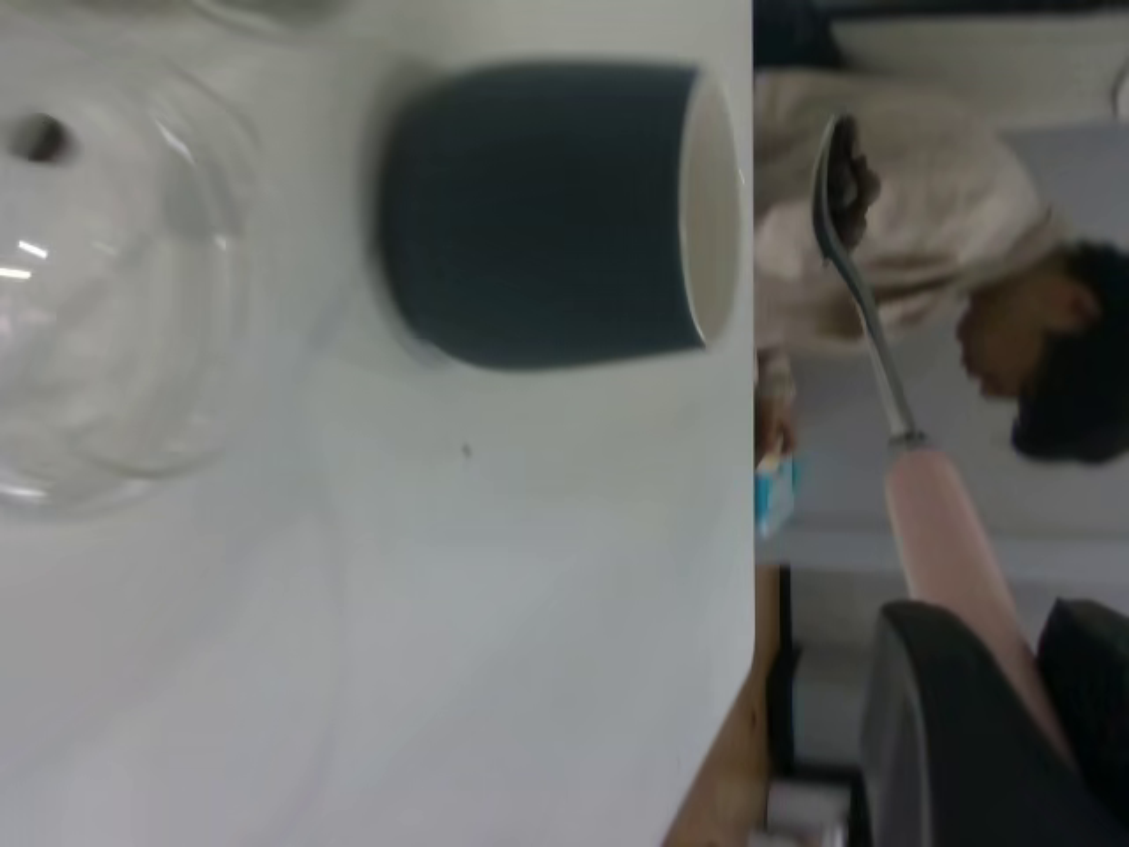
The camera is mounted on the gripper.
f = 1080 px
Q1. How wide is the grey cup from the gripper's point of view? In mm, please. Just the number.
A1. 111

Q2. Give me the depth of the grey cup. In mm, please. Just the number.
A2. 283

